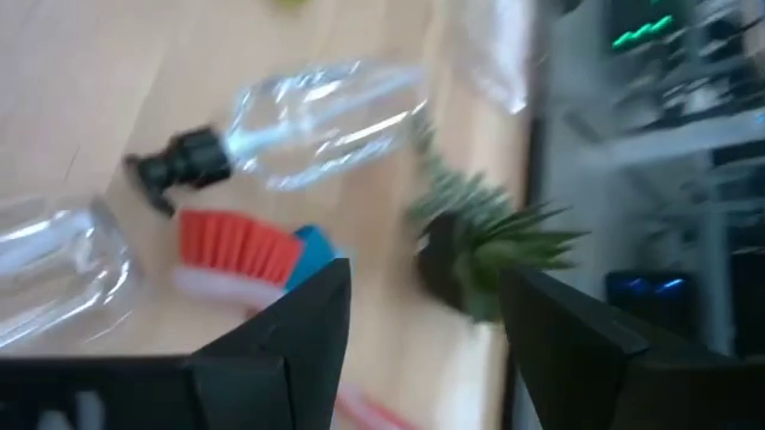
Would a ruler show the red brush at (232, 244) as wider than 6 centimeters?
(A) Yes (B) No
(B)
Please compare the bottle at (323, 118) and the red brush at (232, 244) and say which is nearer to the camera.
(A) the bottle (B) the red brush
(B)
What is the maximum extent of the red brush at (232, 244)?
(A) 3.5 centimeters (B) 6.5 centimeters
(B)
